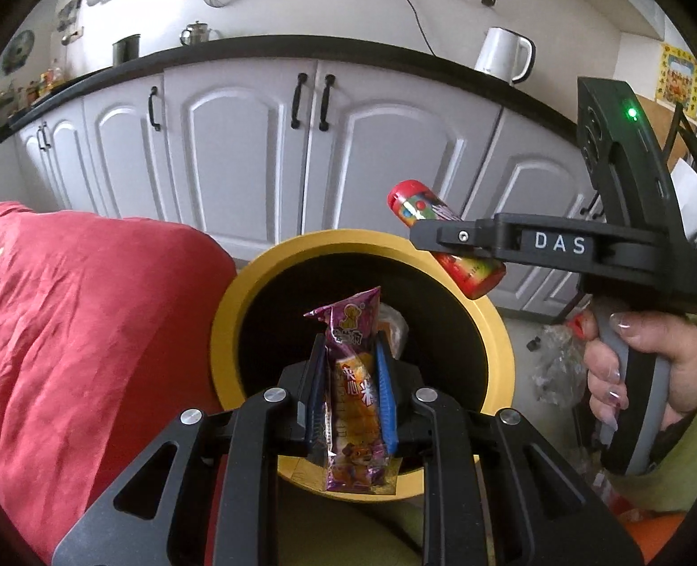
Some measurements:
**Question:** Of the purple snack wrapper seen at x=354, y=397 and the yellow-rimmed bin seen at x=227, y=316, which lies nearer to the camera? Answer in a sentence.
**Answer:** The purple snack wrapper sits closer.

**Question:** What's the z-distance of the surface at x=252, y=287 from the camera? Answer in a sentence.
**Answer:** It's 10 inches away.

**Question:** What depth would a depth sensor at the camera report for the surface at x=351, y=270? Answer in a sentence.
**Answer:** The camera is 13 inches from the surface at x=351, y=270.

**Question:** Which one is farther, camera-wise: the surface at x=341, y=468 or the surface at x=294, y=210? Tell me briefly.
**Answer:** Looks like the surface at x=294, y=210.

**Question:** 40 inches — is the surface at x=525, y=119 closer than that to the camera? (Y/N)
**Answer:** Y

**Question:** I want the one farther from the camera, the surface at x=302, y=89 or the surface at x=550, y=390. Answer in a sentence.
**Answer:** The surface at x=550, y=390 is further away.

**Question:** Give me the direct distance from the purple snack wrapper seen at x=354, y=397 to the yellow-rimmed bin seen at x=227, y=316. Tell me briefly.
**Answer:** Looks like 6 inches.

